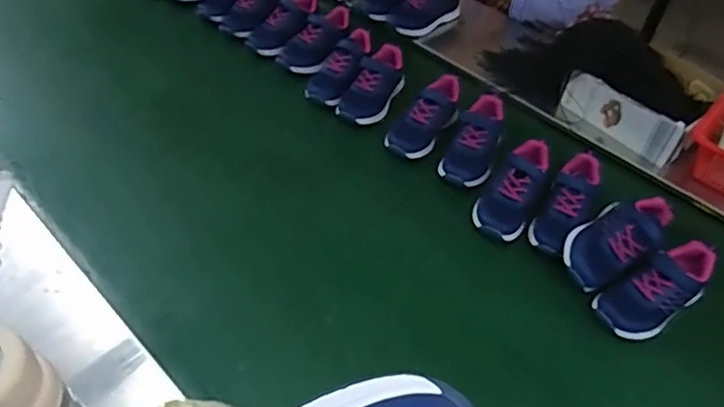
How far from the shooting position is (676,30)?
6.687 ft

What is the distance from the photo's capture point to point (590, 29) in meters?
1.018

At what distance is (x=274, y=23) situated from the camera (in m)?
1.134

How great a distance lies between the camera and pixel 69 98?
40.84 inches

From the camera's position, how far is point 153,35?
3.804ft

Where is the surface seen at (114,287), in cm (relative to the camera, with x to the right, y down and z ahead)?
(-34.6, 11.8, 78.5)

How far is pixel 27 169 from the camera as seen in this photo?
915 mm

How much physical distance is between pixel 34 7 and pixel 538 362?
126.6 centimetres

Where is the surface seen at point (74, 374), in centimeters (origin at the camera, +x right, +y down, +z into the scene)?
(-35.6, 21.1, 69.5)

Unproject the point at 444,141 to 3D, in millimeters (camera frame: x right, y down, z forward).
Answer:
(142, -107, 969)

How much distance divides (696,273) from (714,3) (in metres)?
1.563

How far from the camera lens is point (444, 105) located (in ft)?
3.136

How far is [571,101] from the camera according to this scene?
1021 mm

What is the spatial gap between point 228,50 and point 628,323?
885mm

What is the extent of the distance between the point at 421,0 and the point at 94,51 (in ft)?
2.214

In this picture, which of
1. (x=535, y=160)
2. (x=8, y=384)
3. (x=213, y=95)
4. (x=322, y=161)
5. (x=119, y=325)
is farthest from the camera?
(x=213, y=95)

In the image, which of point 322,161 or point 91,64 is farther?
point 91,64

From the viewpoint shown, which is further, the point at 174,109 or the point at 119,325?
the point at 174,109

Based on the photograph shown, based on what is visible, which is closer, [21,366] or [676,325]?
[21,366]

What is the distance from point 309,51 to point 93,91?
1.359ft

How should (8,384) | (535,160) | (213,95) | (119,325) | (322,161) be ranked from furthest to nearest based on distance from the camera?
1. (213,95)
2. (322,161)
3. (535,160)
4. (119,325)
5. (8,384)

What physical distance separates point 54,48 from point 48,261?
57.2cm

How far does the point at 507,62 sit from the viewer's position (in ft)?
3.630
